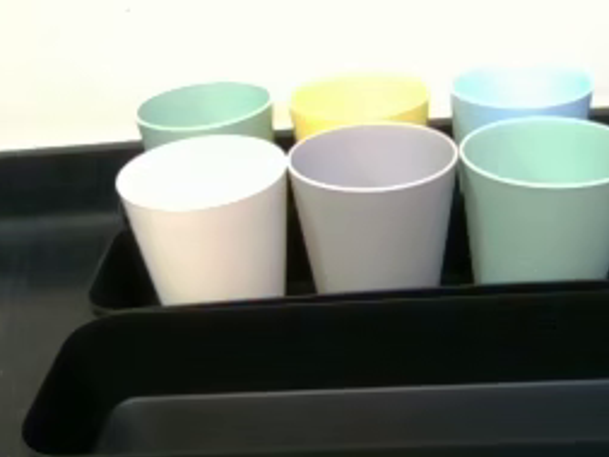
1. What depth does the camera see the spot at (75, 253) at?
about 46.8 centimeters
2. Please tell me the depth of the spot at (215, 179) as seen from the camera.
about 36.3 centimeters
3. How far away does the spot at (523, 434) sit from the point where this was shot?
about 30.3 centimeters
4. the spot at (569, 15) further than 20 centimeters from cam
Yes or no?
yes
5. the depth at the spot at (22, 374)?
about 37.3 centimeters
6. Tell me how far into the scene the spot at (328, 328) sits, measured from the camera.
about 32.2 centimeters
7. Length of the straight line joining the spot at (328, 328) and the spot at (22, 374)?
about 15.6 centimeters
